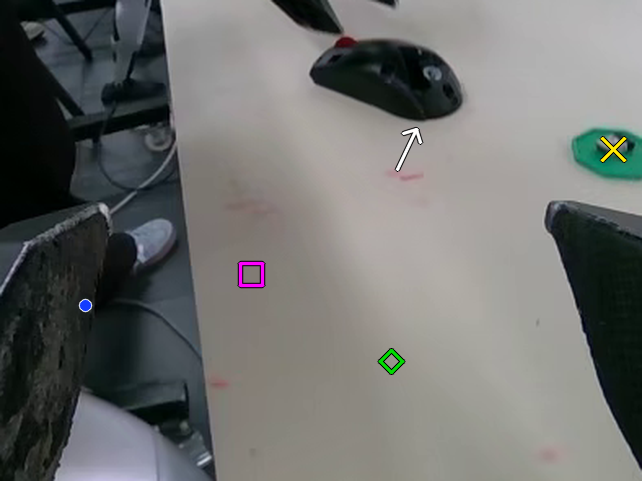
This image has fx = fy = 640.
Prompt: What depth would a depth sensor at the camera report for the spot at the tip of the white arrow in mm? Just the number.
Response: 416

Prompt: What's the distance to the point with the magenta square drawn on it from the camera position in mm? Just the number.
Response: 326

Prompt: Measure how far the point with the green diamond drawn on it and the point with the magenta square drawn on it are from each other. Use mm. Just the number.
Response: 85

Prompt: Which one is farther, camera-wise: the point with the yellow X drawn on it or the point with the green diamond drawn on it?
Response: point with the yellow X drawn on it

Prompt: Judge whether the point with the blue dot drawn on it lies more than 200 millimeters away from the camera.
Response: No

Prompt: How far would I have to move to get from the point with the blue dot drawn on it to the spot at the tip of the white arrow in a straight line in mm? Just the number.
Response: 351

